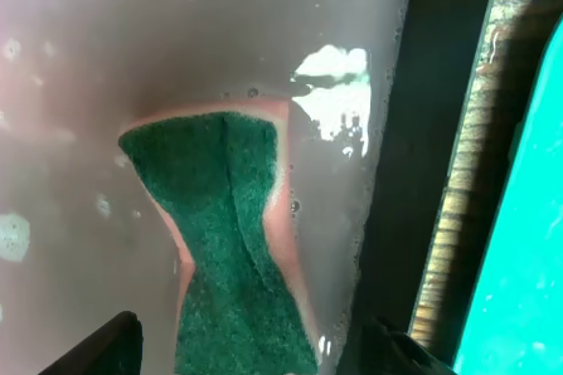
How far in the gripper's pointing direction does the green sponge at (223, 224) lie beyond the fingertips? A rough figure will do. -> Roughly 1 inch ahead of the tips.
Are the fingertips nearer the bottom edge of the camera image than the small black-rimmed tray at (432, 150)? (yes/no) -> Yes.
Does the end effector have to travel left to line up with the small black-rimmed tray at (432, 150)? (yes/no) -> No
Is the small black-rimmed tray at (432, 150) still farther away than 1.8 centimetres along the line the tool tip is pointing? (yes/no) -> Yes
